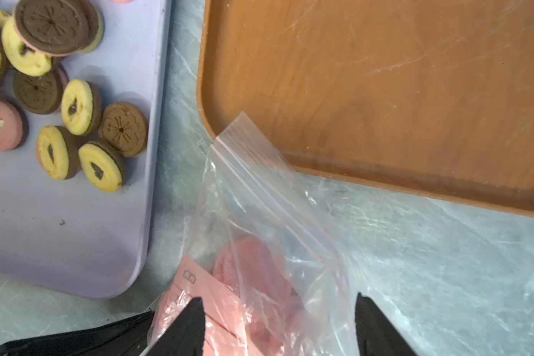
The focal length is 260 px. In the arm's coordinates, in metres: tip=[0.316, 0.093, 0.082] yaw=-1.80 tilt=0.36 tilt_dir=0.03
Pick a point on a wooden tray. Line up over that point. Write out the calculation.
Wooden tray: at (441, 69)
Going straight down, the gripper lands at: (292, 235)
Offset right in the image: about 0.082 m
Offset up in the image: about 0.095 m
Image right, in the arm's axes = (cos(yaw), sin(yaw)) = (cos(-1.80), sin(-1.80)) = (-0.227, -0.974)
Image up, in the arm's axes = (-sin(yaw), cos(yaw)) = (0.974, -0.227)
Move = offset right * image right + offset up * image up = 0.082 * (-0.227, -0.974) + 0.095 * (0.974, -0.227) = (0.074, -0.101) m
Target = tip + move = (0.316, 0.093) + (0.074, -0.101) = (0.390, -0.008) m
Length of the move = sqrt(0.074^2 + (-0.101)^2) = 0.125 m
Lined up before moving (within 0.02 m)? 0.125 >= 0.02, so no
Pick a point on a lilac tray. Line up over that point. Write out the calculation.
Lilac tray: at (62, 236)
Going straight down, the gripper lands at: (292, 235)
Offset right in the image: about -0.162 m
Offset up in the image: about -0.007 m
Image right, in the arm's axes = (cos(yaw), sin(yaw)) = (cos(-1.80), sin(-1.80)) = (-0.227, -0.974)
Image up, in the arm's axes = (-sin(yaw), cos(yaw)) = (0.974, -0.227)
Move = offset right * image right + offset up * image up = -0.162 * (-0.227, -0.974) + (-0.007) * (0.974, -0.227) = (0.030, 0.159) m
Target = tip + move = (0.316, 0.093) + (0.030, 0.159) = (0.346, 0.252) m
Length of the move = sqrt(0.030^2 + 0.159^2) = 0.162 m
Lined up before moving (within 0.02 m)? 0.162 >= 0.02, so no
